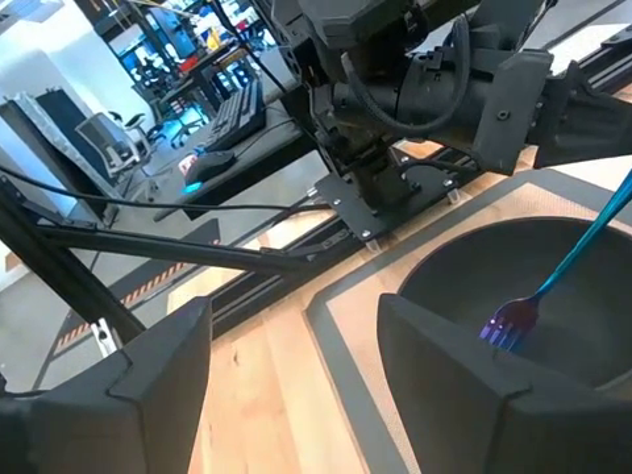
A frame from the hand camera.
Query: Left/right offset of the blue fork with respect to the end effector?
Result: 0.167 meters right.
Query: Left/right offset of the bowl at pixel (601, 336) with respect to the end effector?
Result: 0.203 meters right.
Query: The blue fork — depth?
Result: 0.295 meters.
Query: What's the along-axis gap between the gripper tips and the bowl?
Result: 0.130 meters.
